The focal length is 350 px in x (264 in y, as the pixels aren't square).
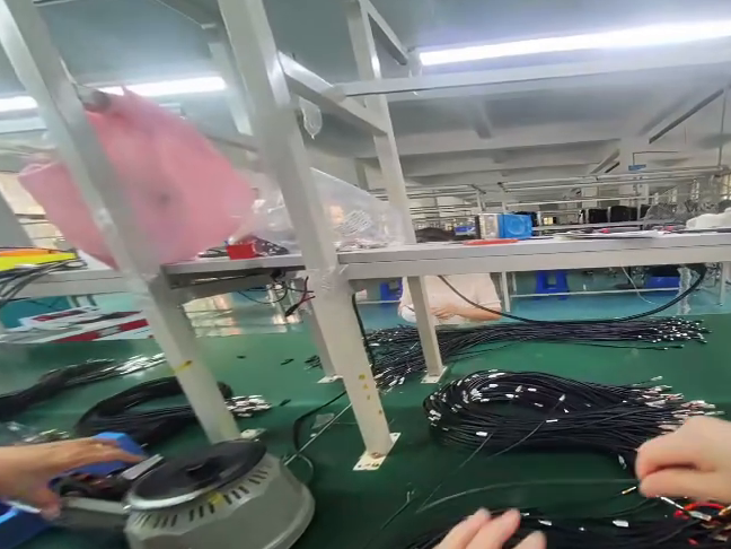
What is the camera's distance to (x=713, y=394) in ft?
1.498

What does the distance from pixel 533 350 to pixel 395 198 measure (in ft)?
1.968

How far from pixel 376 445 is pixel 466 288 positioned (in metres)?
0.978

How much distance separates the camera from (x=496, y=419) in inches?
20.52

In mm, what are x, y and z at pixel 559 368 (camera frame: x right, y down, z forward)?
(415, 286, 704)

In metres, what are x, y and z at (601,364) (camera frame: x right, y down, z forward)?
(0.520, 0.278, 0.683)

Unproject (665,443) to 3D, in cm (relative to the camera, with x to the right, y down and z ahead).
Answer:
(18.6, 14.9, 16.9)

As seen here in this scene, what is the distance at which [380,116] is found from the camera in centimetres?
77.5

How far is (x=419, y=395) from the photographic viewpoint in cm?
76.8

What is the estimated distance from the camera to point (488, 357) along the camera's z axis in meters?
0.885

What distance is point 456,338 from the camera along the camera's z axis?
104.9 cm

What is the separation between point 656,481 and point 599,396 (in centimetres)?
46.4

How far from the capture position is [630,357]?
69.7 cm

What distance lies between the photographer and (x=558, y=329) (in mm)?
942

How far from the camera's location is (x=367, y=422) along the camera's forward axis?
59.1 cm
